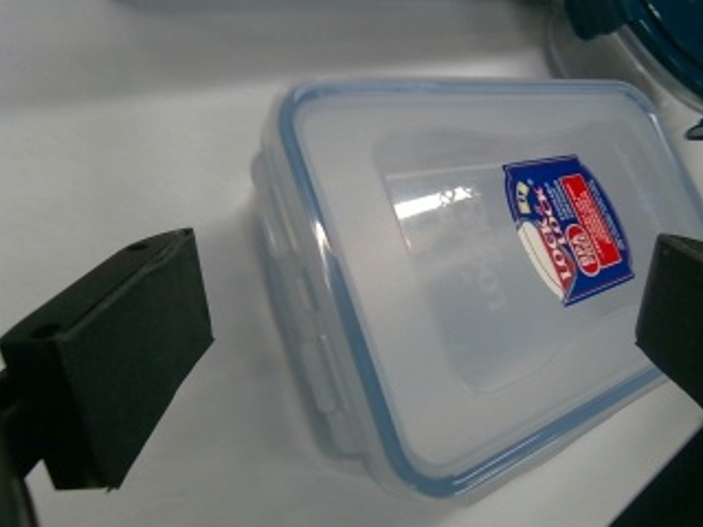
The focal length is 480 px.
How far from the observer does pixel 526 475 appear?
201mm

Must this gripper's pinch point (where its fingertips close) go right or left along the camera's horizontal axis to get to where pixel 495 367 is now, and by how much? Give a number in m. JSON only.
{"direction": "right", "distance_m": 0.021}

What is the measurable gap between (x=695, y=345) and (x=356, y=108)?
10.8 centimetres

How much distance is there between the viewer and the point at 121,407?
0.070 metres

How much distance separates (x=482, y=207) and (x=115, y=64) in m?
0.153

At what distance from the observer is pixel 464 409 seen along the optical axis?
0.124 m

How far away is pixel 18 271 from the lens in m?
0.157

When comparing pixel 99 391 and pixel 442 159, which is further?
pixel 442 159

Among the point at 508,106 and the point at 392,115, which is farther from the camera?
the point at 508,106

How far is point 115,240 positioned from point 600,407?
170mm

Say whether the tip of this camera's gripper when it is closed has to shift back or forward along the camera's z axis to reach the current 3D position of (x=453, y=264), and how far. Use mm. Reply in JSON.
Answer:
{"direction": "forward", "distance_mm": 25}

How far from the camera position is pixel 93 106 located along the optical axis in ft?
0.605

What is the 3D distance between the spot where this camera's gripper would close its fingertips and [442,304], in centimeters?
2.1

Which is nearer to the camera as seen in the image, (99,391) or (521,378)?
(99,391)

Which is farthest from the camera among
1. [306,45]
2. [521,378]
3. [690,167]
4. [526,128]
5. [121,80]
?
[690,167]

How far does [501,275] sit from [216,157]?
12.3 cm

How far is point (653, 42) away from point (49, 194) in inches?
11.56

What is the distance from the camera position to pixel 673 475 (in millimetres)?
231

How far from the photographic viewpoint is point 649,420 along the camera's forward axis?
241mm

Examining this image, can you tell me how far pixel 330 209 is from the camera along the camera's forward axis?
130 mm

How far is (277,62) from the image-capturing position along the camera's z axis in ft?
0.736

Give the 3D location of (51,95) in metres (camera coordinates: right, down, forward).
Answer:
(-0.107, -0.060, 0.180)

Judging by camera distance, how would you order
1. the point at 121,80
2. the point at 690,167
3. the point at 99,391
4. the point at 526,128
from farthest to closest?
the point at 690,167, the point at 121,80, the point at 526,128, the point at 99,391

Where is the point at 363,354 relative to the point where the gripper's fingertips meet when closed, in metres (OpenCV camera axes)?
(-0.016, 0.015, 0.007)

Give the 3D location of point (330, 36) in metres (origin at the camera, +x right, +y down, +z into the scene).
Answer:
(-0.010, -0.115, 0.243)

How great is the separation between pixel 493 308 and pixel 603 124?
11.3 centimetres

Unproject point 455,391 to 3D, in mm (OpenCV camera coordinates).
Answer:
(28, 34, 125)
